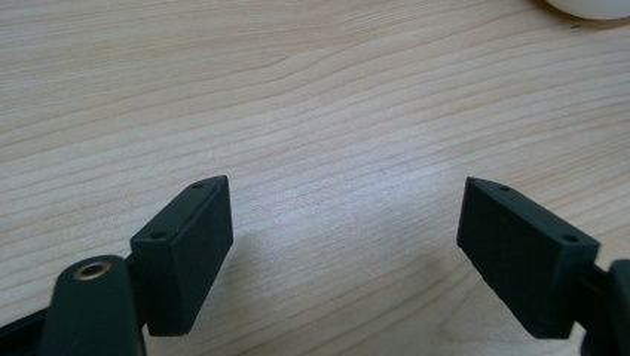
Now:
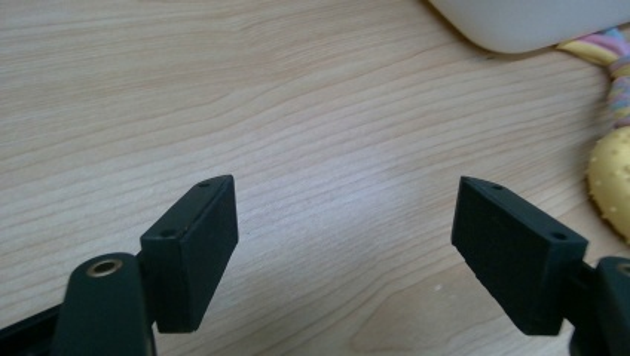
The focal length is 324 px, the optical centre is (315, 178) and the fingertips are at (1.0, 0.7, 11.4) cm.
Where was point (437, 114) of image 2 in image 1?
[520, 85]
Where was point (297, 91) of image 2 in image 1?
[363, 56]
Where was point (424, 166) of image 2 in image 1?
[510, 140]
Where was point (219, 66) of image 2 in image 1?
[276, 28]
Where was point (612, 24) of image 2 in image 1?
out of view
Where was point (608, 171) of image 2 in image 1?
out of view
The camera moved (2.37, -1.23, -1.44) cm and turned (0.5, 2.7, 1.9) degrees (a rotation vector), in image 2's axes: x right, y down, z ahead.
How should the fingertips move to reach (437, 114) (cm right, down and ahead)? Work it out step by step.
Match in image 1: (520, 85)
Lens distortion: small
With the camera's turn undone = (520, 85) rotated by (-0.5, -2.7, -1.9) degrees = (496, 84)
Disparity in x = 496 - 437 = 59 px
Pixels from centre = 496 - 315 = 181 px
Depth = (focal length * move right - pixels from centre * move ahead) / disparity = (324 * 2.37 - 181 * (-1.44)) / 59 = (767.88 - (-260.64)) / 59 = 1028.52 / 59 = 17.4 cm
Right of the camera = (x - centre x) * depth / focal length = (437 - 315) * 17.4 / 324 = 6.6 cm
Down from the camera = (y - centre y) * depth / focal length = (114 - 178) * 17.4 / 324 = -3.4 cm
Offset = (right, down, depth) - fingertips = (6.6, -3.4, 17.4) - (1.0, 0.7, 11.4) = (5.6, -4.1, 6.0) cm
Between the fingers? no
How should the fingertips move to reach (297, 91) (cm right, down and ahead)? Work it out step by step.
Match in image 1: (363, 56)
Lens distortion: small
With the camera's turn undone = (363, 56) rotated by (-0.5, -2.7, -1.9) degrees = (343, 59)
Disparity in x = 343 - 297 = 46 px
Pixels from centre = 343 - 315 = 28 px
Depth = (focal length * move right - pixels from centre * move ahead) / disparity = (324 * 2.37 - 28 * (-1.44)) / 46 = (767.88 - (-40.32)) / 46 = 808.2 / 46 = 17.6 cm
Right of the camera = (x - centre x) * depth / focal length = (297 - 315) * 17.6 / 324 = -1.0 cm
Down from the camera = (y - centre y) * depth / focal length = (91 - 178) * 17.6 / 324 = -4.7 cm
Offset = (right, down, depth) - fingertips = (-1.0, -4.7, 17.6) - (1.0, 0.7, 11.4) = (-2.0, -5.4, 6.2) cm
Between the fingers? no
